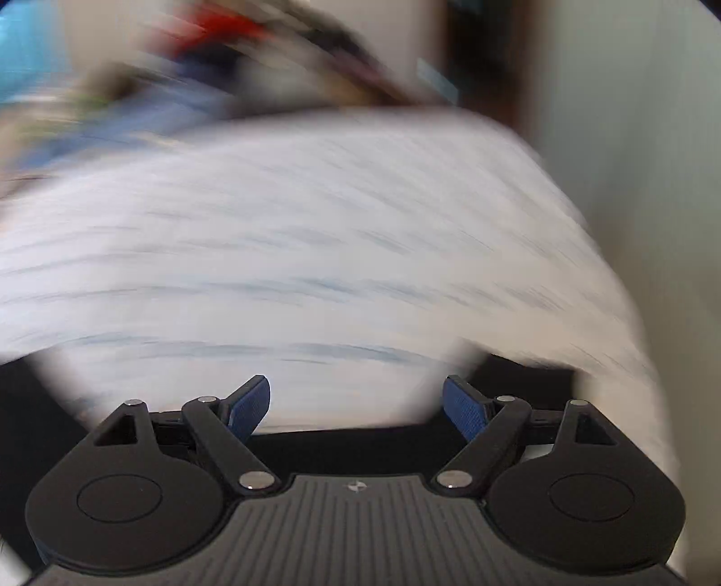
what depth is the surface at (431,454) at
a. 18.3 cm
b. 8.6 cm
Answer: a.
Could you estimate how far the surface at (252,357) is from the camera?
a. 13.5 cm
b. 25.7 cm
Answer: b.
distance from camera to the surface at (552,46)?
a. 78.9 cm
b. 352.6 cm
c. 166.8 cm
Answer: a.
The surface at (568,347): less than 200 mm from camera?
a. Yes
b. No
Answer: b.
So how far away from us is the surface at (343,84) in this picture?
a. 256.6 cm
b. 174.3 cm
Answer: b.
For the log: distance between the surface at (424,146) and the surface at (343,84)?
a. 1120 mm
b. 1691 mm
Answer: b.
